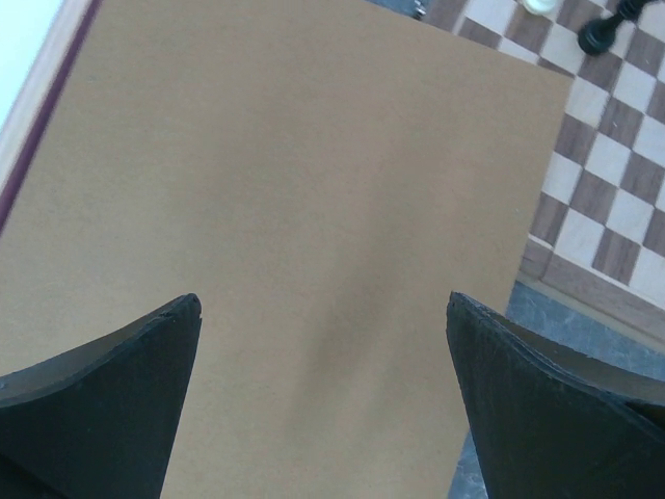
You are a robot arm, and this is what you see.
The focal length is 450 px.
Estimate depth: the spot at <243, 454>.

26.8 cm

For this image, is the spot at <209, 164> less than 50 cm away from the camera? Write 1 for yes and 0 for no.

1

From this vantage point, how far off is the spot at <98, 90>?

27.0 cm

